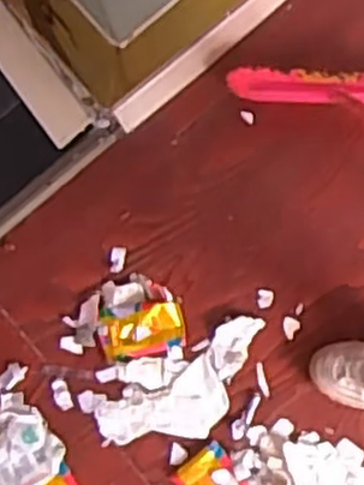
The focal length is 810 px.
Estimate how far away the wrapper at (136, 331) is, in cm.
131.7
